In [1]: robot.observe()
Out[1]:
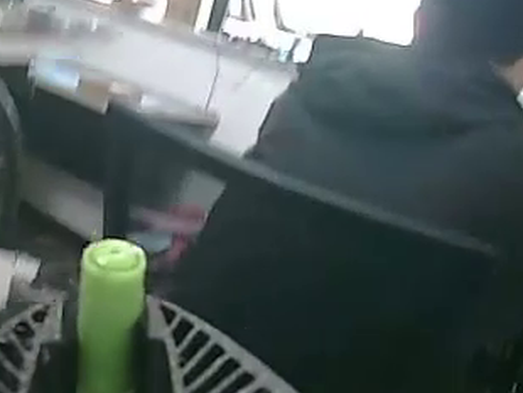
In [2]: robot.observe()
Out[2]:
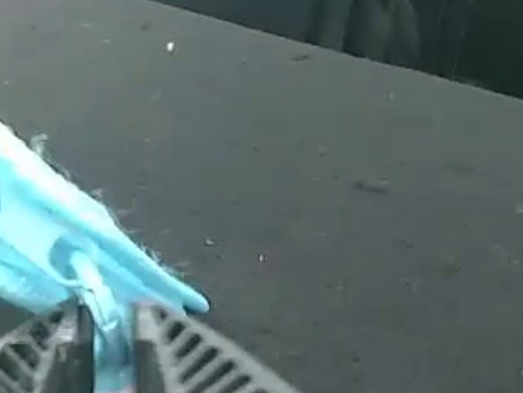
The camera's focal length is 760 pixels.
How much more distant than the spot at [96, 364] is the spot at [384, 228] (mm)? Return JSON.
{"estimate_mm": 220}
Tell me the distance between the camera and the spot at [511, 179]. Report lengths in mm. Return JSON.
{"estimate_mm": 379}
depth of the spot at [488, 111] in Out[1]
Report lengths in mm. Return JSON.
{"estimate_mm": 819}
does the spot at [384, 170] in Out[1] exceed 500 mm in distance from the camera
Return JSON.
{"estimate": true}
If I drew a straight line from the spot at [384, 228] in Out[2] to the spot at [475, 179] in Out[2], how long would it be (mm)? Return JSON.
{"estimate_mm": 60}
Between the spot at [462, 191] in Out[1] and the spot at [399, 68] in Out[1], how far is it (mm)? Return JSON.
{"estimate_mm": 161}
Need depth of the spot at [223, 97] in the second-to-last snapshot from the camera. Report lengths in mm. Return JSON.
{"estimate_mm": 2341}
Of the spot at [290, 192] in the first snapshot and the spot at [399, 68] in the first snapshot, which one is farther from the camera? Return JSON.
{"estimate": "spot at [399, 68] in the first snapshot"}
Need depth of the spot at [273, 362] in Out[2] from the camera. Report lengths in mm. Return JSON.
{"estimate_mm": 283}
